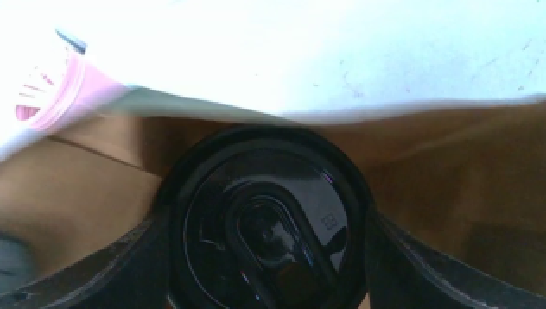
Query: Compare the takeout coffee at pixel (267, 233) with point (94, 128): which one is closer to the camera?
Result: Pretty sure it's point (94, 128).
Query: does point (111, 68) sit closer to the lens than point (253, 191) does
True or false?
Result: false
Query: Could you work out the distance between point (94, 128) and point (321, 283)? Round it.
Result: About 4 in, straight-line.
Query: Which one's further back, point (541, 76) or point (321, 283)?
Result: I think point (541, 76).
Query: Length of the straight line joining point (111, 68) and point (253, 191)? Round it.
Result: Just about 28 in.
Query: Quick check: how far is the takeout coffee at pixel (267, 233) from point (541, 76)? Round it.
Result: 12 in or so.
